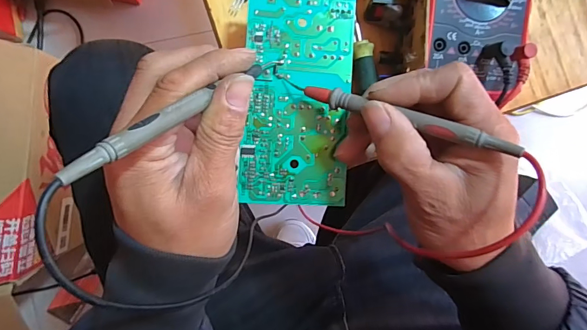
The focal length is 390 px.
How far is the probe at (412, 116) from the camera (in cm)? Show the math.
Edges: (303, 90), (524, 150)
Physical span ≈ 13.0 cm
Apparent span = √((524 − 303)² + (150 − 90)²) = 229 px
Distance = focal length × physical span ÷ apparent span = 390 × 13.0 ÷ 229 = 22.1 cm
